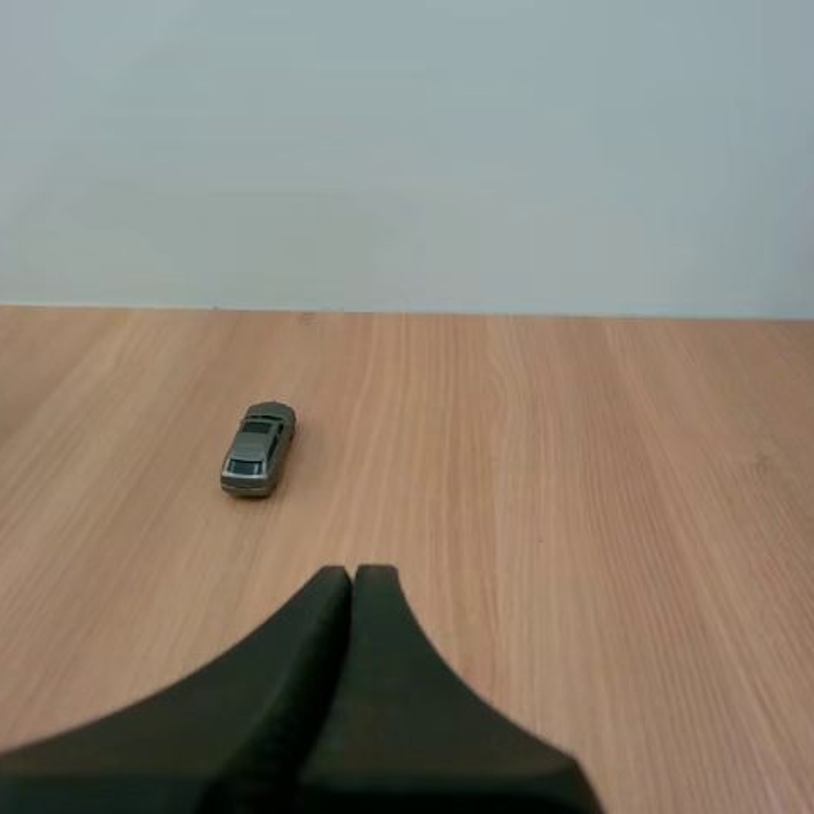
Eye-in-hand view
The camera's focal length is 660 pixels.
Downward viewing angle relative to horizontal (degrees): 34
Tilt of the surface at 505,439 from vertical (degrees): 90
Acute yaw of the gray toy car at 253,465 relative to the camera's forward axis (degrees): 7
